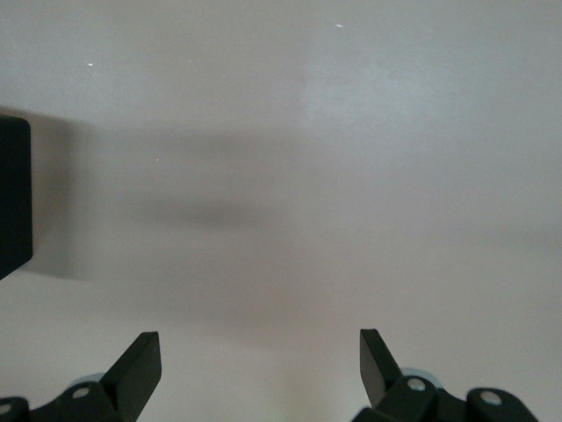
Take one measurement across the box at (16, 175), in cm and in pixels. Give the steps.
Real size ≈ 22.3 cm
Edges: (16, 117), (16, 269)
Size in the image = 269 - 117 = 152 px
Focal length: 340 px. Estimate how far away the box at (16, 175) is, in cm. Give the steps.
Distance from the camera = focal length * real size / size in the image = 340 * 22.3 / 152 = 49.9 cm
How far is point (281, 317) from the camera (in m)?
0.545
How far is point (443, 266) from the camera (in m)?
0.507
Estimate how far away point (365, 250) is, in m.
0.506
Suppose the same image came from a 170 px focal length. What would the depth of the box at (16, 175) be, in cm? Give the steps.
Distance from the camera = focal length * real size / size in the image = 170 * 22.3 / 152 = 24.9 cm
